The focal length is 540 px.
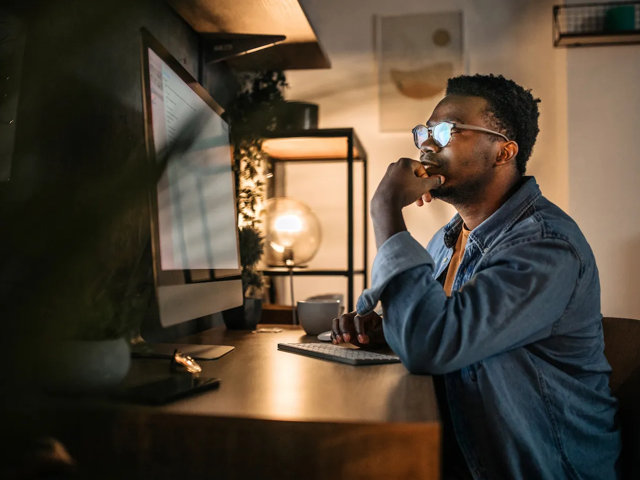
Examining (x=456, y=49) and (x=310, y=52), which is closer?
(x=310, y=52)

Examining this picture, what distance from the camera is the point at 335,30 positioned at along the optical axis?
2.75 m

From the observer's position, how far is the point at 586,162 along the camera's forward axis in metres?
2.32

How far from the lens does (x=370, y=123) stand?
270 centimetres

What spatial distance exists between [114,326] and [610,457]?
0.87m

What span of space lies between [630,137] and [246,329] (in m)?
1.85

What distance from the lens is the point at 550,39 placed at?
2537 millimetres

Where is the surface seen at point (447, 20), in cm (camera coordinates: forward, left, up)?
(261, -62, 106)

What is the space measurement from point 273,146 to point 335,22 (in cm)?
97

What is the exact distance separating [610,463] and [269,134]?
991mm

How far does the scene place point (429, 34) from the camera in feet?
8.61

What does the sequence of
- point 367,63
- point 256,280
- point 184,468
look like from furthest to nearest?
point 367,63, point 256,280, point 184,468

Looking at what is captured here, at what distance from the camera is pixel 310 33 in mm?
1629

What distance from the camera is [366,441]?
554 millimetres

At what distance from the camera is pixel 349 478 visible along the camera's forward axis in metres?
0.55

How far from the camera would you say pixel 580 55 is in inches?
91.9

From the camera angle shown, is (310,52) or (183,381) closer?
(183,381)

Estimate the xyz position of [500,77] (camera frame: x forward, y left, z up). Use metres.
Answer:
(1.26, -0.42, 0.38)

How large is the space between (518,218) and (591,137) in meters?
1.52

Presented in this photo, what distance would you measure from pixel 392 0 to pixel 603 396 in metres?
2.27

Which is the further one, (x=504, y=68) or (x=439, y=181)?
(x=504, y=68)

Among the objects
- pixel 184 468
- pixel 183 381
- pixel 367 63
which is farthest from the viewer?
pixel 367 63

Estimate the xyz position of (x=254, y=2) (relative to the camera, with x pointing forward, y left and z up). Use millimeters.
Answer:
(1380, 170, 613)
